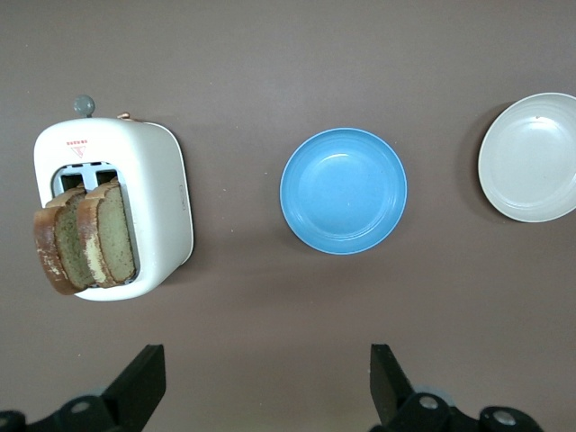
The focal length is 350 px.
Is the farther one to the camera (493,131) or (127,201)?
(493,131)

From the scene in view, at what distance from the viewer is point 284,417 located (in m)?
0.652

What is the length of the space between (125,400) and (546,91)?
673 millimetres

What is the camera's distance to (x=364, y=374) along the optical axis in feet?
2.082

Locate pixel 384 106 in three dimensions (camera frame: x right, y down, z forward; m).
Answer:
(0.147, -0.177, 0.543)

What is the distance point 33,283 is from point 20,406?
24.8 cm

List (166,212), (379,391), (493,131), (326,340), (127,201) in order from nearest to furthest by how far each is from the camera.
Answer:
1. (379,391)
2. (127,201)
3. (166,212)
4. (493,131)
5. (326,340)

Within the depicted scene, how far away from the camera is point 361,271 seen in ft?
1.956

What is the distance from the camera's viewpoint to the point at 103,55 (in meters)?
0.525

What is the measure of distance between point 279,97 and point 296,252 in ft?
0.822

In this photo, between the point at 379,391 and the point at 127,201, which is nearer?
the point at 379,391

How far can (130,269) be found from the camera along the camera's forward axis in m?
0.417

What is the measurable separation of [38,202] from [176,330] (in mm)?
315

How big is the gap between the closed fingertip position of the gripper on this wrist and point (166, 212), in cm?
34.3

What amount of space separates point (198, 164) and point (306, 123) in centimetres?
18.4

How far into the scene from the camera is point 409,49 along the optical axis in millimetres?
526

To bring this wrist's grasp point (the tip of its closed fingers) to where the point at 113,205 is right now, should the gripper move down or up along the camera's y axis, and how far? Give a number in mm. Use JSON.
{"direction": "up", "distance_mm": 78}

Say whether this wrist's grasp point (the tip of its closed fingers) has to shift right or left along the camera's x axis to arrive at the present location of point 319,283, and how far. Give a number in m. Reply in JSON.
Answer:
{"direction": "right", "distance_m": 0.059}

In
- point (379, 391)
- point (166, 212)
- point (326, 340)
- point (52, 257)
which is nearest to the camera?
point (379, 391)

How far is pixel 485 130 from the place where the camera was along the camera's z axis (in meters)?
0.550

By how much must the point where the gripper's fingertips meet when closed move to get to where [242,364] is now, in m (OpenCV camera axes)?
(-0.077, 0.199, 0.466)

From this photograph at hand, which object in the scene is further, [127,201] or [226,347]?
[226,347]

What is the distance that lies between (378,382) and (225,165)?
1.550ft

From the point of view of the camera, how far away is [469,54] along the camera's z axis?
20.77 inches

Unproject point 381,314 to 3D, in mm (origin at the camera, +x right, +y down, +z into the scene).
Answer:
(159, 166, 612)

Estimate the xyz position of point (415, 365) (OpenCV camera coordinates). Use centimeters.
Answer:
(22.7, 26.6, 63.2)

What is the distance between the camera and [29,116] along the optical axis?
54.4cm
